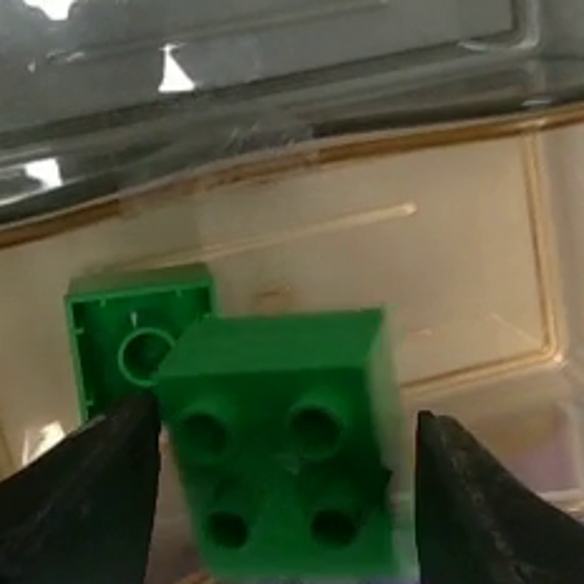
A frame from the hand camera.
**gripper aperture needed for the green brick, in m? Round it.**
0.03 m

**What's the range from the camera to the green brick, in m? Round it.**
0.15 m

